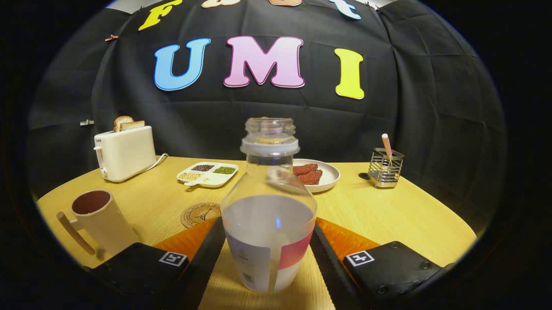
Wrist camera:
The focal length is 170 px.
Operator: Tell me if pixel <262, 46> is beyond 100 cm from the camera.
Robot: Nope
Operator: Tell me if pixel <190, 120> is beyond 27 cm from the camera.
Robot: Yep
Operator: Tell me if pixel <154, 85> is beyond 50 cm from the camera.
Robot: Yep
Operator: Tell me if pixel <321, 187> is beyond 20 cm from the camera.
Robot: Yep
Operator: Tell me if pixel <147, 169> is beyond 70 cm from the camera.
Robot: Nope
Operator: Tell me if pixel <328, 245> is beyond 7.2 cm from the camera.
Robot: Yep
